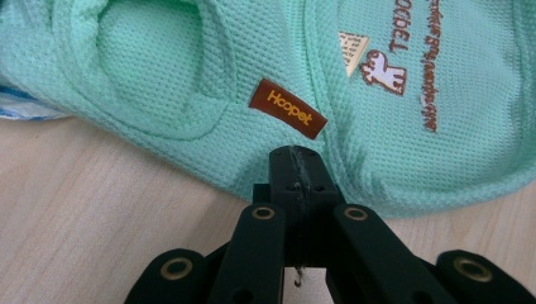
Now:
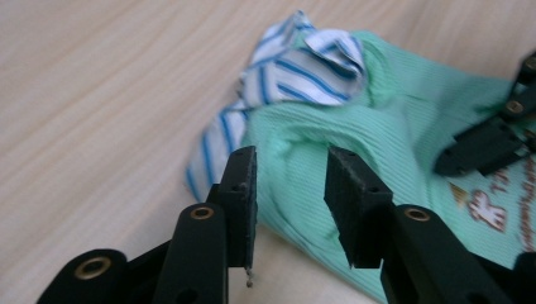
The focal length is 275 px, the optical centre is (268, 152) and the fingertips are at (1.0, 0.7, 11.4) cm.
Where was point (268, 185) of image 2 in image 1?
[62, 56]
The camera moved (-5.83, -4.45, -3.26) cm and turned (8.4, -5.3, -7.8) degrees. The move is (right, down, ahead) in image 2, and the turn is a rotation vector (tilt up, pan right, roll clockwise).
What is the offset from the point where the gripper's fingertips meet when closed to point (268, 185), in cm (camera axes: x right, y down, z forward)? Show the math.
Match in image 1: (62, 56)
Lens distortion: small
Without the rotation = (62, 56) rotated by (-8.4, 5.3, 7.8) degrees = (117, 81)
Shift in x = 117 - 268 = -151 px
Pixels from centre = 117 - 268 = -151 px
Depth = (focal length * move right - pixels from centre * move ahead) / shift = (275 * (-5.83) - (-151) * (-3.26)) / (-151) = (-1603.25 - 492.26) / (-151) = -2095.51 / (-151) = 13.9 cm
Right of the camera = (x - centre x) * depth / focal length = (268 - 268) * 13.9 / 275 = 0.0 cm
Down from the camera = (y - centre y) * depth / focal length = (185 - 152) * 13.9 / 275 = 1.7 cm
Offset = (right, down, depth) - fingertips = (0.0, 1.7, 13.9) - (1.0, 0.7, 11.4) = (-1.0, 1.0, 2.5) cm
Is that point where the fingertips would close? no
